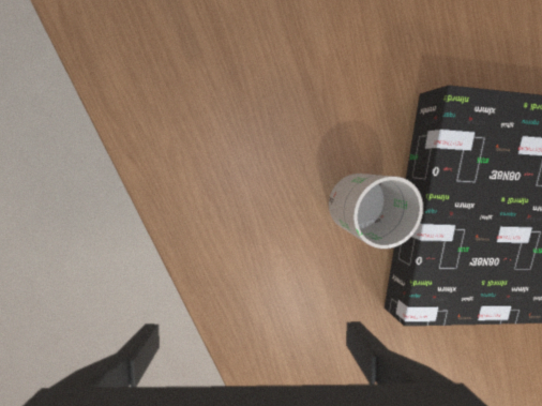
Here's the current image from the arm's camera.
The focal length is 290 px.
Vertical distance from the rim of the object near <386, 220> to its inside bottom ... 45 mm
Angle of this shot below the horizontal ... 76°
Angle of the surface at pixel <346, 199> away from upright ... 1°
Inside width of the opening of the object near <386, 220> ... 48 mm
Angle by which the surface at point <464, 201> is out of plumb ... 90°
